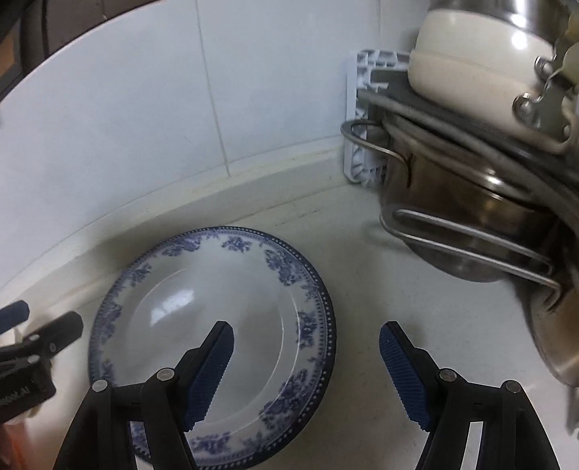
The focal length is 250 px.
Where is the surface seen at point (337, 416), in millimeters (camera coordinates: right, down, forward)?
(28, 112, 123)

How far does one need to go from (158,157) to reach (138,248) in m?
0.10

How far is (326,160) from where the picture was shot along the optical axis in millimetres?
269

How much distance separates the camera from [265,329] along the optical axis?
0.17 m

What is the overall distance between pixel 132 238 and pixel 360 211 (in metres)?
0.24

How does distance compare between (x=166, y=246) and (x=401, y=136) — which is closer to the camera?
(x=401, y=136)

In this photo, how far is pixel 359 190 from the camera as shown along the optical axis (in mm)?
288

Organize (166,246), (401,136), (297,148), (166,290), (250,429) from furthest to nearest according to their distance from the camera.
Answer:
(297,148) > (166,246) > (166,290) > (401,136) > (250,429)

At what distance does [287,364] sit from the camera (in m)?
0.15

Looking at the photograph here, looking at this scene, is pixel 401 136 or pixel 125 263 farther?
pixel 125 263

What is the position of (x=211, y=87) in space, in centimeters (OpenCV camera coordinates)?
(-6.9, -13.0, 18.3)

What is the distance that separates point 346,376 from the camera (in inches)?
5.61

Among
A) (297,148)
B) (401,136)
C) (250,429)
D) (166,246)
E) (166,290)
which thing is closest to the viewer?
(250,429)

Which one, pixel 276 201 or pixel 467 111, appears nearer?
pixel 467 111

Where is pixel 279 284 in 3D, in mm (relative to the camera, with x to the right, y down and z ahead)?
(-8, 39, 194)

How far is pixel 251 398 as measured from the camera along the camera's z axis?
136 mm

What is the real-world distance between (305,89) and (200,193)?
0.481 feet

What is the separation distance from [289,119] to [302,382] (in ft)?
0.75

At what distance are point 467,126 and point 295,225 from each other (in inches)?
7.17

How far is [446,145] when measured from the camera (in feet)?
0.45

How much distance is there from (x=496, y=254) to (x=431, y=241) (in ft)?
0.19

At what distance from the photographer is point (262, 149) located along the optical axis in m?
0.24

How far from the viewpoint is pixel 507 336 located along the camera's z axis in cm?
13.4
